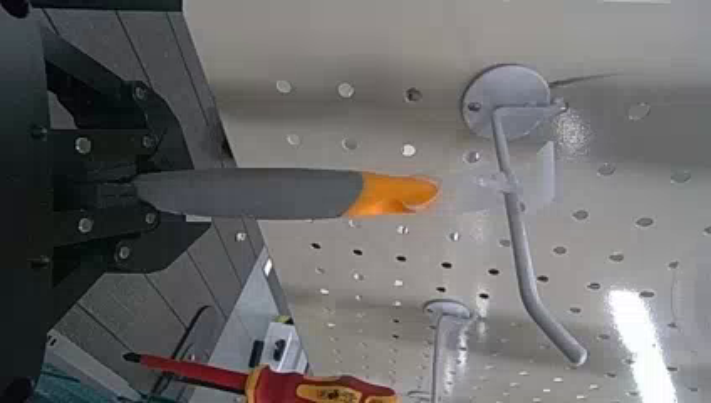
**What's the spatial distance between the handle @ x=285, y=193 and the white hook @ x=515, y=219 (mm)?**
Best guess: 68 mm.

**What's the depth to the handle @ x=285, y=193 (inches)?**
4.2 in, roughly.

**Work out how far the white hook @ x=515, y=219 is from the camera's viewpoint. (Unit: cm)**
Roughly 10.7 cm.

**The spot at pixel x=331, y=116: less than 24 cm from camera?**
yes

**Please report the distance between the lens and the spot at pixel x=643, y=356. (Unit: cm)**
26.1 cm.

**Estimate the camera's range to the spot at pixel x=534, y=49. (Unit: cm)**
Close to 13.1 cm.

